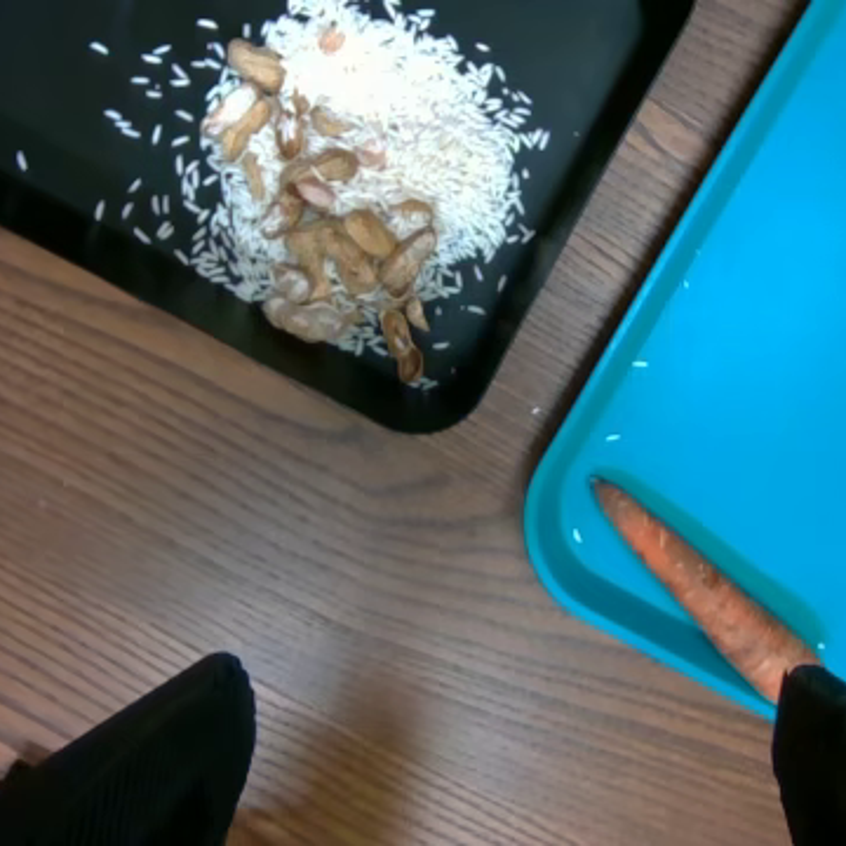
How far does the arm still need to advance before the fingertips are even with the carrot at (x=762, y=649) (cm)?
Around 15.5 centimetres
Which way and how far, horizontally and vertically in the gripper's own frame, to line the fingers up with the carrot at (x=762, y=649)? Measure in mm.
Right by 95 millimetres, then down by 135 millimetres
